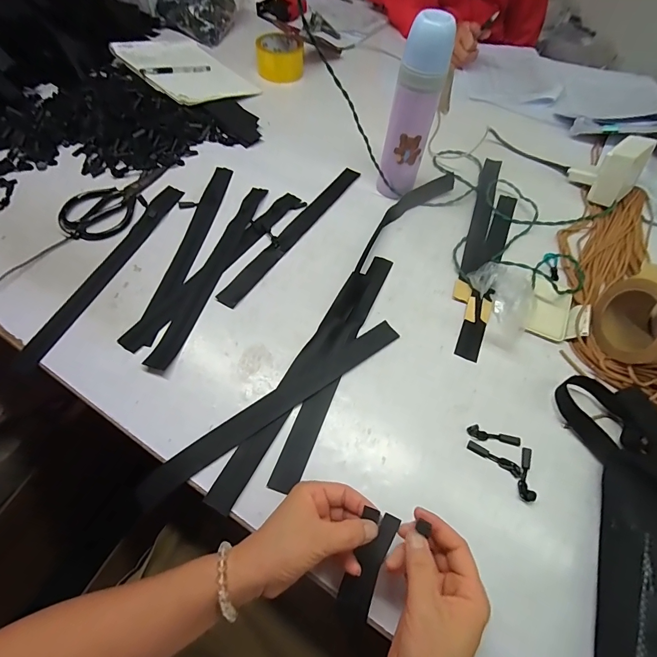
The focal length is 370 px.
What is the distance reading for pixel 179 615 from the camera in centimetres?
28.7

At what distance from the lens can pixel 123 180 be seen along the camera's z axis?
2.033ft

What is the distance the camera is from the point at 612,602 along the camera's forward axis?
0.34 metres

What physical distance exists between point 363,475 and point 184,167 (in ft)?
1.91

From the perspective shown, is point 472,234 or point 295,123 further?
point 295,123

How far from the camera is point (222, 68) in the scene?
31.98 inches

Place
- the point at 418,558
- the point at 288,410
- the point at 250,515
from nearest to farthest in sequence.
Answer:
the point at 418,558 < the point at 250,515 < the point at 288,410

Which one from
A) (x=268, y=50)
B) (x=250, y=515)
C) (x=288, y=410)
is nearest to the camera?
(x=250, y=515)

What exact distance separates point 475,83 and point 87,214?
2.851 ft

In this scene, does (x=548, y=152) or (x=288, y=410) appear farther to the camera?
(x=548, y=152)

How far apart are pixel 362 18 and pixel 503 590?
125.8 cm

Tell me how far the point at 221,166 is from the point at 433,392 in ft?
1.71

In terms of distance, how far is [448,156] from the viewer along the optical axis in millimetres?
695

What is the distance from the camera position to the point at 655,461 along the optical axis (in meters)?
0.40

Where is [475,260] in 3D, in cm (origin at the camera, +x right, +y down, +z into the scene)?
(22.7, -10.5, 57.3)

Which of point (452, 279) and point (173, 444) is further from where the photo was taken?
point (452, 279)

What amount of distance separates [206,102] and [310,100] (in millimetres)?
209

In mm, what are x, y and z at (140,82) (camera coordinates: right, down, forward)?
(-373, -489, 739)

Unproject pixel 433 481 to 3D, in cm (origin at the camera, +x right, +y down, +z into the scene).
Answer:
(11.5, 16.9, 41.1)

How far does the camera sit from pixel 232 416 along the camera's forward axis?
428 millimetres

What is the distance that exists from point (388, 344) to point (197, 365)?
24.5 centimetres

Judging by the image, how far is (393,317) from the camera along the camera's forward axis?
1.688ft

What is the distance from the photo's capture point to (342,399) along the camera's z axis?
450 millimetres
